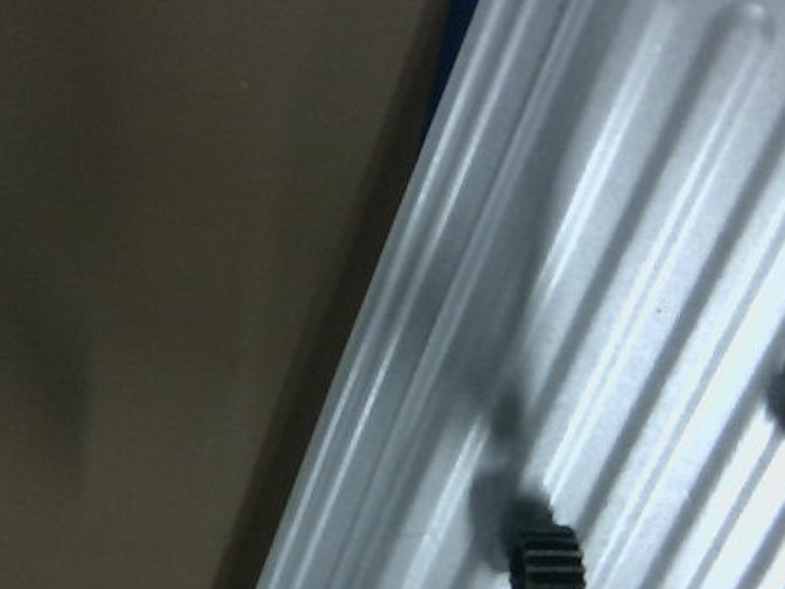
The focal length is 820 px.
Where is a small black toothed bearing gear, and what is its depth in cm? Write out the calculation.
Pixel: (547, 565)
Edges: (510, 575), (584, 575)
Size in pixels = 584 - 510 = 74 px
Real size ≈ 1.6 cm
Distance from the camera = focal length * real size / size in pixels = 820 * 1.6 / 74 = 17.7 cm
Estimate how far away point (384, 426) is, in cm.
18.5
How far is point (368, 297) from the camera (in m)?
0.177
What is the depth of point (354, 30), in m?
0.164
